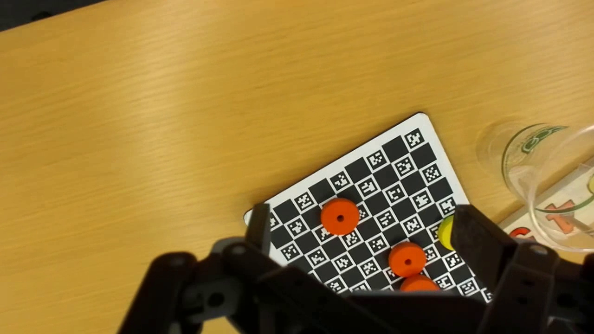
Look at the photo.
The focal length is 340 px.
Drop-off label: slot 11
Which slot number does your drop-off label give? Slot 11
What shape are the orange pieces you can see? They are round, like short discs, with a small hole in the center of those in clear view.
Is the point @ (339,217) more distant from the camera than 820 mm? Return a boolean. False
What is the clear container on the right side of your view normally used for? Holding drinks
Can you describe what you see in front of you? A black and white checkered board with small marker patterns lies on a light wooden table, with several round orange pieces and a yellow object on it. A clear glass with green printing is on the right, near a light-colored item with red markings. Parts of a dark gripper are visible along the bottom.
